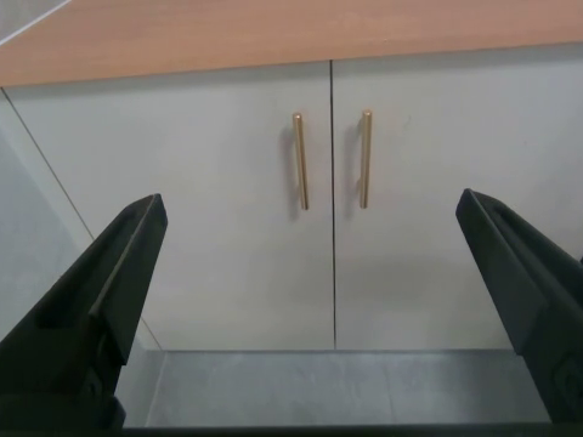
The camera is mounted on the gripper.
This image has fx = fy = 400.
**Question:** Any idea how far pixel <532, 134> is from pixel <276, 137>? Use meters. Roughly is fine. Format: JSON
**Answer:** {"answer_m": 0.32}

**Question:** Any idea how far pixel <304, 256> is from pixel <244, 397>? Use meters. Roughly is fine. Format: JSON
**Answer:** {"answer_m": 0.51}

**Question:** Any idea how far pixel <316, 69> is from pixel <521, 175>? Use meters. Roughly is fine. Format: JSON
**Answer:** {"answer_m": 0.33}

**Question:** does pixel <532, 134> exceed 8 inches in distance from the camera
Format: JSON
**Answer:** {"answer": true}

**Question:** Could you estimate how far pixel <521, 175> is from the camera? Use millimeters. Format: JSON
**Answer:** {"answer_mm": 546}

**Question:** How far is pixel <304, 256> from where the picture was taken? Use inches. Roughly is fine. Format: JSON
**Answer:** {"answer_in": 27}

